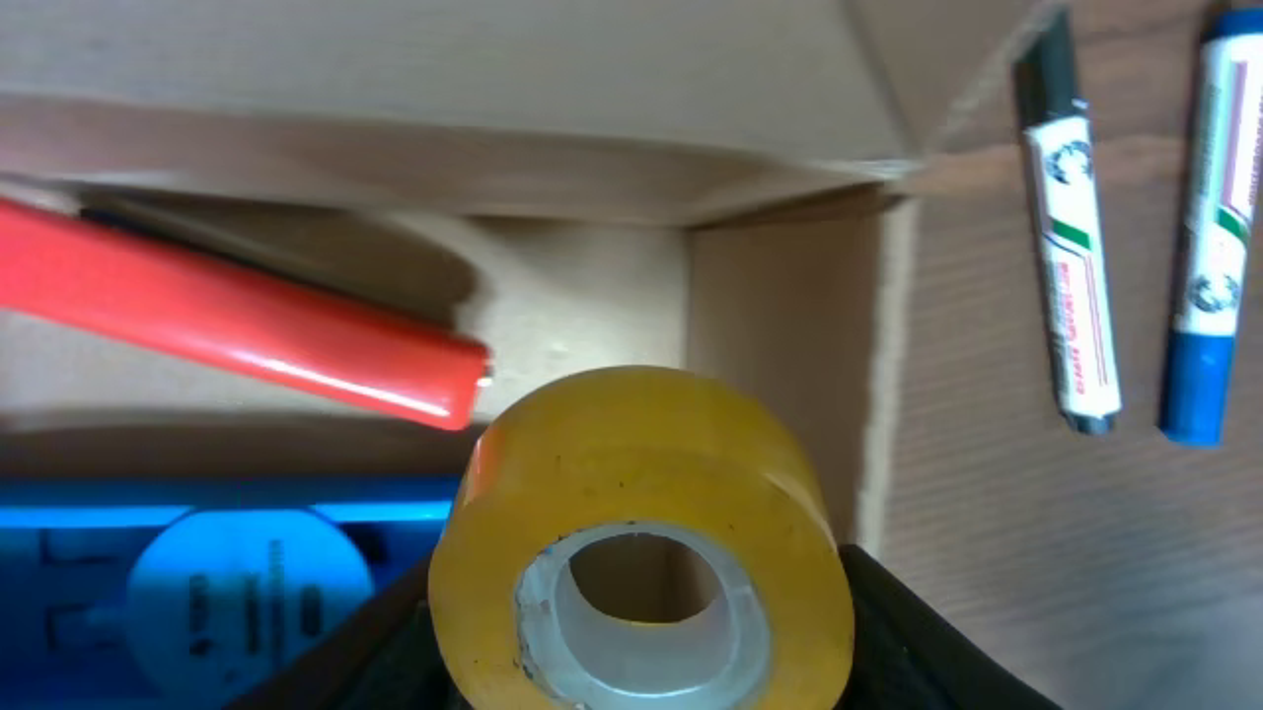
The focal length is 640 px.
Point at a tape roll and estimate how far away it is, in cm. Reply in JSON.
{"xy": [638, 578], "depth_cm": 19.2}
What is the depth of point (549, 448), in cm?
6.9
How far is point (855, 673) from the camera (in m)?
0.08
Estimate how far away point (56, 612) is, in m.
0.15
